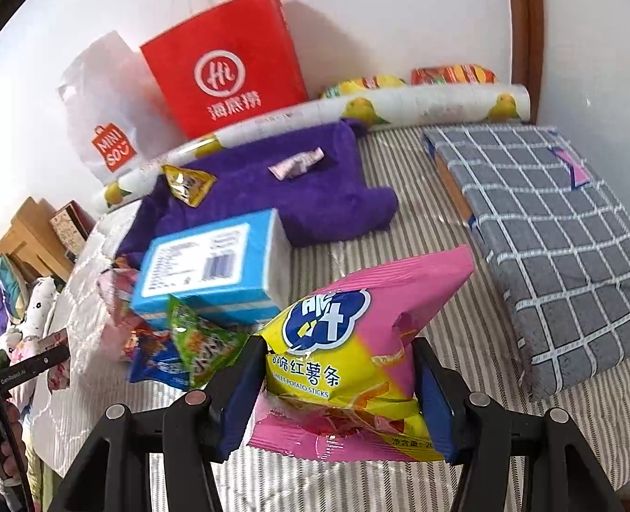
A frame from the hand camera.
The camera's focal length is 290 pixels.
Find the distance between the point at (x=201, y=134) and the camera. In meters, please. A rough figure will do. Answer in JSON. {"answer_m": 0.47}
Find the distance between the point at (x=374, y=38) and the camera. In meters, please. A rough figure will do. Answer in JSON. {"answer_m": 0.42}
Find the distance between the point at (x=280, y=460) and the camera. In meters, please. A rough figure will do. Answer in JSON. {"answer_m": 0.18}
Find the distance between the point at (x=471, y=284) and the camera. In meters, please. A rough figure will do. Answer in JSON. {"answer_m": 0.23}
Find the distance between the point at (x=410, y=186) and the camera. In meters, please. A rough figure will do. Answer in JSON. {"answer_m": 0.33}
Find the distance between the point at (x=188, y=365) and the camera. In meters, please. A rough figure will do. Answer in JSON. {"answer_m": 0.21}
